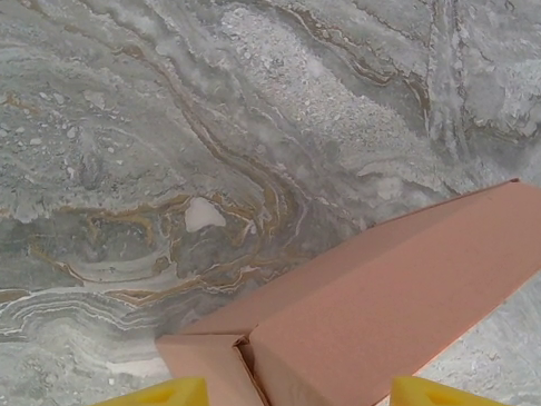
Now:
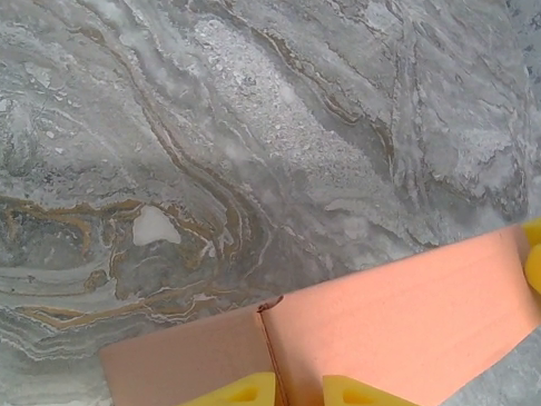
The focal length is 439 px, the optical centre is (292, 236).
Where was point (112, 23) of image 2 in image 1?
[148, 37]
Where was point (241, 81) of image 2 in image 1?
[269, 65]
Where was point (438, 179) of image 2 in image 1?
[480, 125]
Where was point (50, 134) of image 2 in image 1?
[111, 149]
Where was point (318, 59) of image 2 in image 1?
[346, 23]
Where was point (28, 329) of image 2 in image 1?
[115, 308]
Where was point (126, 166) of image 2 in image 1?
[174, 166]
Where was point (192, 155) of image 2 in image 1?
[229, 145]
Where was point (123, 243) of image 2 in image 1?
[178, 232]
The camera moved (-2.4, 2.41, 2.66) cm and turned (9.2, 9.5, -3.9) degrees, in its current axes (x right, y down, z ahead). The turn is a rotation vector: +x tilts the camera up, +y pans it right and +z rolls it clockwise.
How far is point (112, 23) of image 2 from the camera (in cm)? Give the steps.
Same point in image 1: (148, 37)
Lens distortion: small
With the camera's turn undone = (148, 37) rotated by (-9.2, -9.5, 3.9) degrees = (86, 95)
Disparity in y = 95 − 23 = 72 px
Pixels from centre = 95 − 236 = -141 px
Depth = (focal length × move down − pixels from centre × move ahead) ÷ disparity = (439 × 2.41 − (-141) × 2.66) ÷ 72 = (1057.99 − (-375.06)) ÷ 72 = 1433.05 ÷ 72 = 19.9 cm
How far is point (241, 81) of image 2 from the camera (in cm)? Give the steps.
Same point in image 1: (269, 65)
Lens distortion: small
With the camera's turn undone = (269, 65) rotated by (-9.2, -9.5, 3.9) degrees = (207, 136)
Disparity in y = 136 − 81 = 55 px
Pixels from centre = 136 − 236 = -100 px
Depth = (focal length × move down − pixels from centre × move ahead) ÷ disparity = (439 × 2.41 − (-100) × 2.66) ÷ 55 = (1057.99 − (-266)) ÷ 55 = 1323.99 ÷ 55 = 24.1 cm
